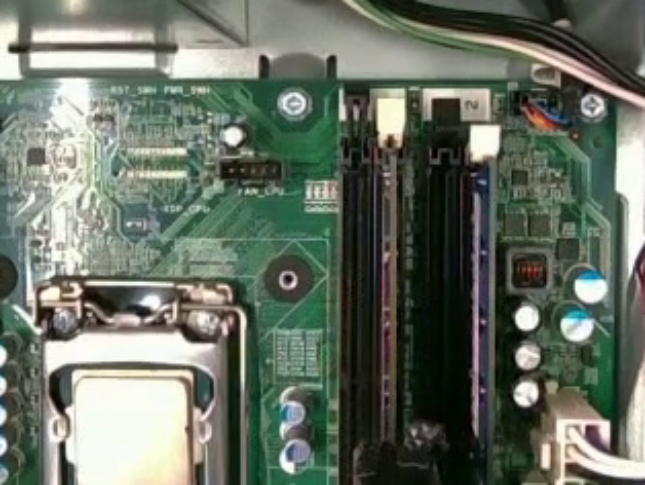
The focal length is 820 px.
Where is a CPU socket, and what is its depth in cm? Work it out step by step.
Position in the image: (144, 414)
Endpoints: (44, 413), (243, 413)
Size in pixels = 243 - 44 = 199 px
True size: about 4.8 cm
Depth = focal length * true size / size in pixels = 820 * 4.8 / 199 = 19.8 cm
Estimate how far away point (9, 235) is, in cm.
20.4
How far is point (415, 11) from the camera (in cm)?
19.6
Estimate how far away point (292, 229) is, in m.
0.20
